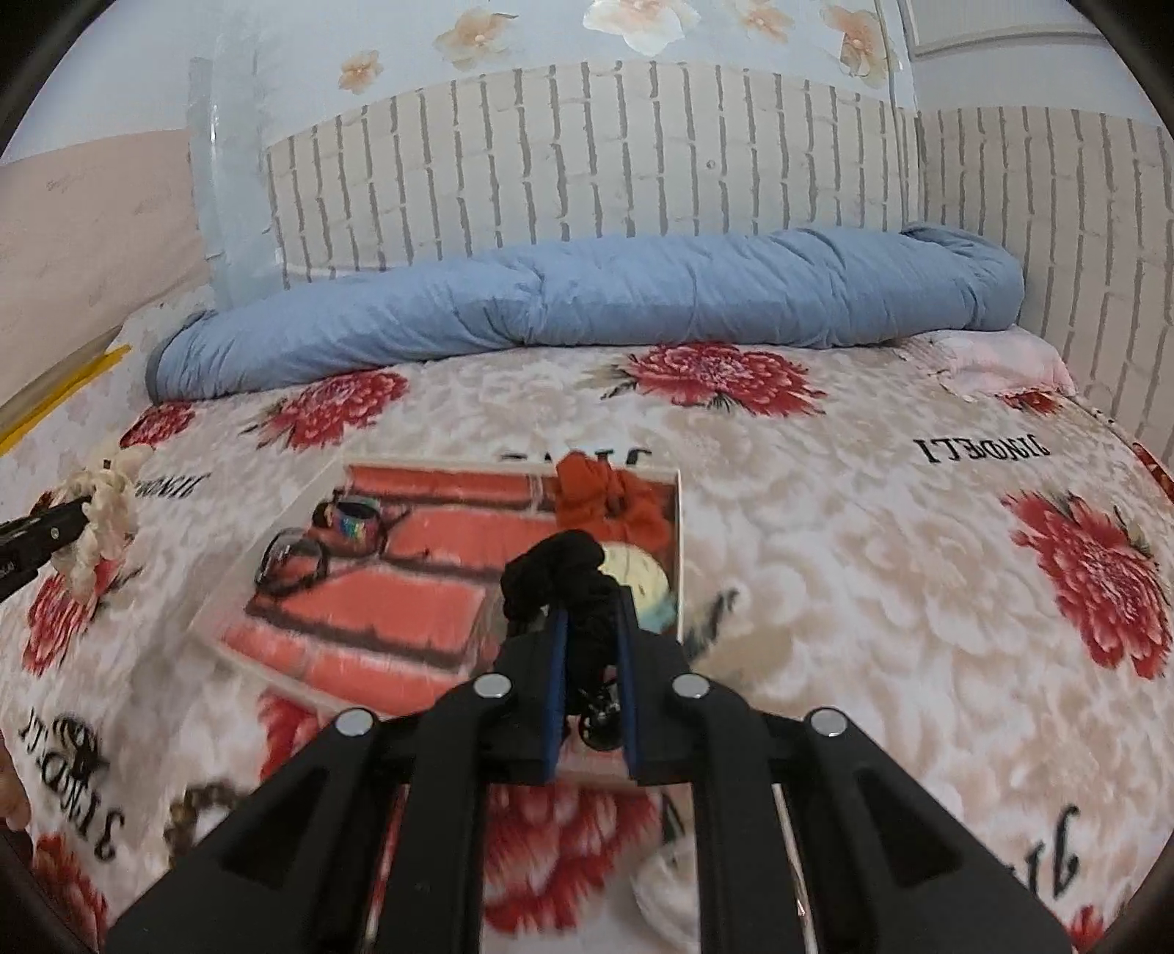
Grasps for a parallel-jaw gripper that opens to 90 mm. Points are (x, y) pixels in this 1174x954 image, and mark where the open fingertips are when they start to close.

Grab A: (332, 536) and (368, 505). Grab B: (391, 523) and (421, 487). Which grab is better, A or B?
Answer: A

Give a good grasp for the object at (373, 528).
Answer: [[324, 547], [390, 500]]

